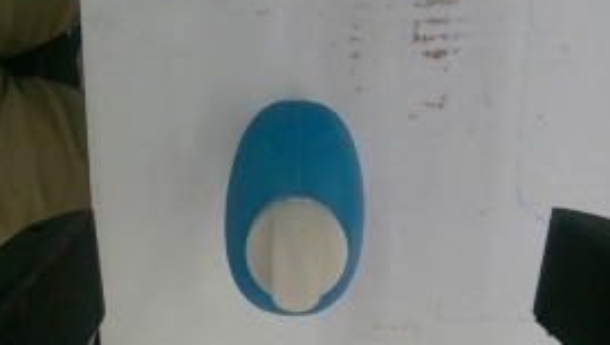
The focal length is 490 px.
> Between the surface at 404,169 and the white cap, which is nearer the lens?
The white cap
